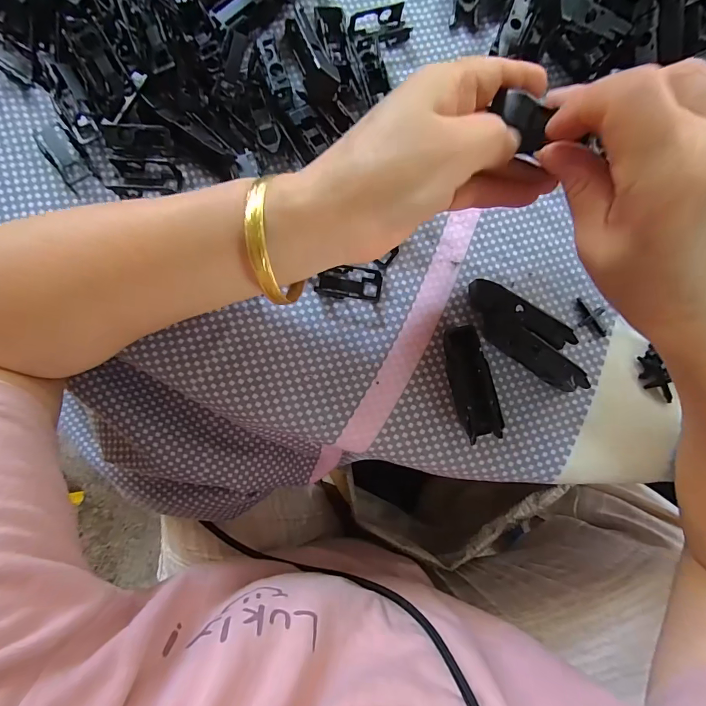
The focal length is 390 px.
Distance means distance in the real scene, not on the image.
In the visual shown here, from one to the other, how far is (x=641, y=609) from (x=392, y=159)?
14.31 inches

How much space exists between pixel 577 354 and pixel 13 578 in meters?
0.291

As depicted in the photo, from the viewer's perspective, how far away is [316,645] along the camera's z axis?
7.83 inches

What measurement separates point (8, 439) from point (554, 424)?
0.905 ft

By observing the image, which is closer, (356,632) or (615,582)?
(356,632)

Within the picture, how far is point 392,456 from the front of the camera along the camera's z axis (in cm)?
23.2

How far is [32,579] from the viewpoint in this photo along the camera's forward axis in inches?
5.59

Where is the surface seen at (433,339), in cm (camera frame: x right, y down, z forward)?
(5.0, -0.8, 24.0)

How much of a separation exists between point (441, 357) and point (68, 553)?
20.6 cm

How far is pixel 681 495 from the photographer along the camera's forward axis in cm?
23.3

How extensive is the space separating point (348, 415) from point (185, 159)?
19.0cm

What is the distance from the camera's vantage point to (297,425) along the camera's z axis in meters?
0.228

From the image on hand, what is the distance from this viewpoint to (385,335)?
0.783 ft

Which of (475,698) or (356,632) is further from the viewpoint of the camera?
(356,632)

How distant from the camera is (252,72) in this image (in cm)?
23.4

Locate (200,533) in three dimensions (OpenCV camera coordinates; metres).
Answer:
(-0.133, 0.157, 0.339)

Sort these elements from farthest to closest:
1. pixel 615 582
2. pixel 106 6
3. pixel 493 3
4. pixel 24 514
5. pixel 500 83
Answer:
pixel 615 582, pixel 493 3, pixel 106 6, pixel 500 83, pixel 24 514

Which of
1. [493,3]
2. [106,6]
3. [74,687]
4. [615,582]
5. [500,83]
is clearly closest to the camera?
[74,687]

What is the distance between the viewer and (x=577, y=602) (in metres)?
0.326

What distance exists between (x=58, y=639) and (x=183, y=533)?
0.217 metres

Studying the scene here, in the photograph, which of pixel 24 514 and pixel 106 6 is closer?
pixel 24 514

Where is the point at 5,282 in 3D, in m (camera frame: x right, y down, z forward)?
(-0.147, -0.030, 0.165)

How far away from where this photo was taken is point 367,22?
26.3 centimetres
